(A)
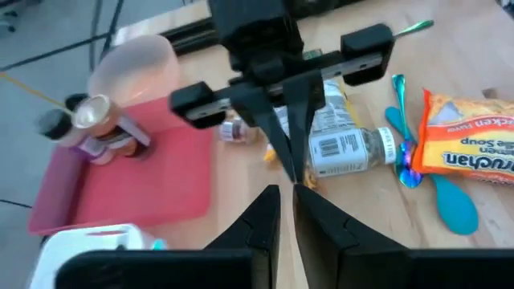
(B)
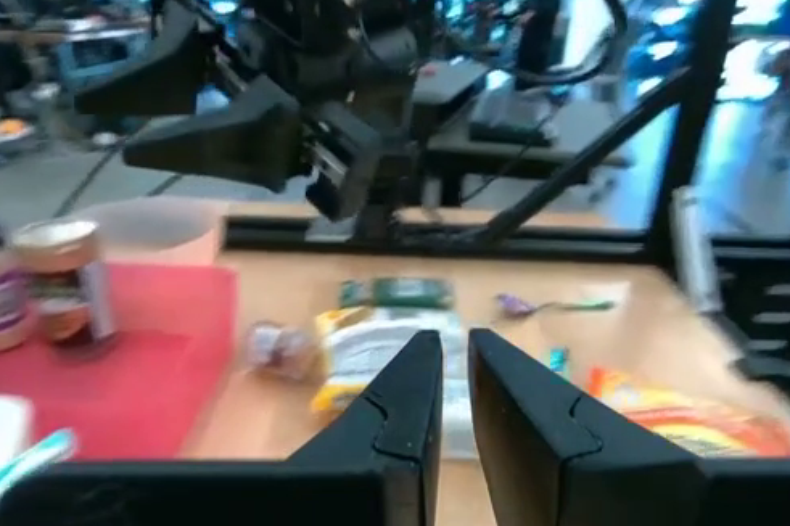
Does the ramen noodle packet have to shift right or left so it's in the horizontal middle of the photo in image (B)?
left
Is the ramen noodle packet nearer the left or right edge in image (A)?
right
